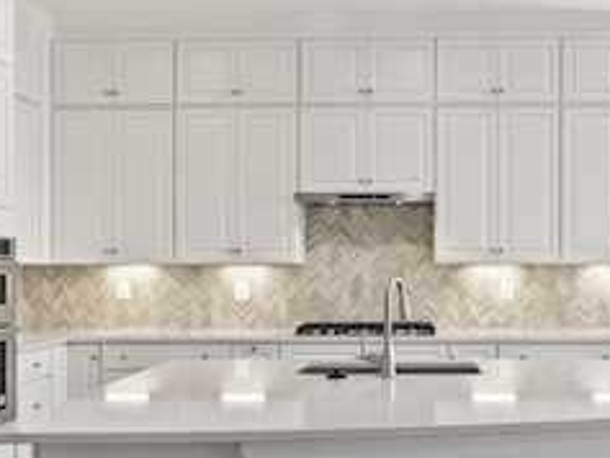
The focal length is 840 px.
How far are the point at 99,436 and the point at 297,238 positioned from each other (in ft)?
10.9

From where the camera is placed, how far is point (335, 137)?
211 inches

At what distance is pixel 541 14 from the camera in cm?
506

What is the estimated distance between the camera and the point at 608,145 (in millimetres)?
5145

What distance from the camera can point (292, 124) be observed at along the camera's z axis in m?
5.42

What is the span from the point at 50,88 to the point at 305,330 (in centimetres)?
226

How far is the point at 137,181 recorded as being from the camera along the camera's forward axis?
5560mm

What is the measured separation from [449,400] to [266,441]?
62 centimetres

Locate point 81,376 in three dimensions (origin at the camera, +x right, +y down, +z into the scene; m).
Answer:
(-1.33, 0.90, 5.25)

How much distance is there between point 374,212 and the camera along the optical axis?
5642 mm

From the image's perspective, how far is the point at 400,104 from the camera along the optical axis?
5.31 metres

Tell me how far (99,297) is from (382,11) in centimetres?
266

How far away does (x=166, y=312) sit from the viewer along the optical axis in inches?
227

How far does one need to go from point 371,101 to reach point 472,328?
1626 mm

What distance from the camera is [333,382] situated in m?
2.95

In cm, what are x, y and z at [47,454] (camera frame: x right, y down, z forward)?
(-70, 62, 240)

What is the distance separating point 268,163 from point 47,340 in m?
1.69

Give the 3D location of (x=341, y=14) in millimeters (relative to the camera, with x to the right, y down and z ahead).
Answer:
(243, -1333, 5266)
